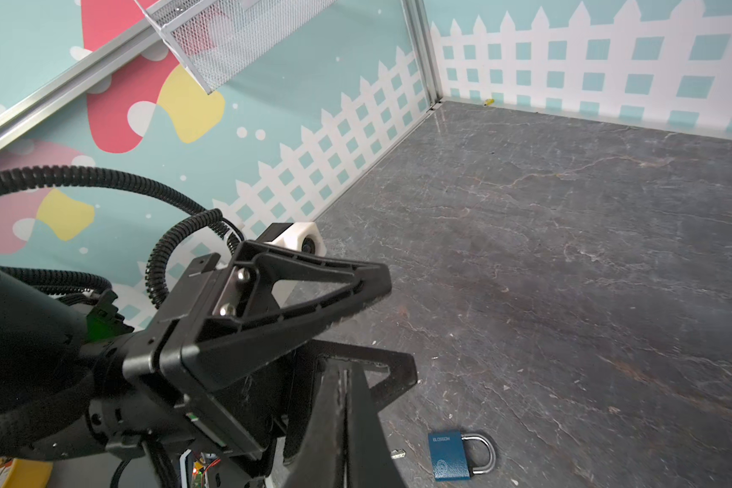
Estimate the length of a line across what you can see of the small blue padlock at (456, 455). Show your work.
Real span ≈ 6.3 cm
Endpoints: (431, 458), (495, 451)
Apparent span = √((495 - 431)² + (458 - 451)²) = 64 px
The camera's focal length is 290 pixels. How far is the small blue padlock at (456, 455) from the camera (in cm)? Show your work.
Depth = focal length · real span / apparent span = 290 · 6.3 / 64 = 28.5 cm
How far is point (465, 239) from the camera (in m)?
0.450
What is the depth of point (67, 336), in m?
0.135
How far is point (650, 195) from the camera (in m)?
0.370
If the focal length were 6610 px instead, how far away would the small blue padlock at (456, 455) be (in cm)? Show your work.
Depth = focal length · real span / apparent span = 6610 · 6.3 / 64 = 650.7 cm
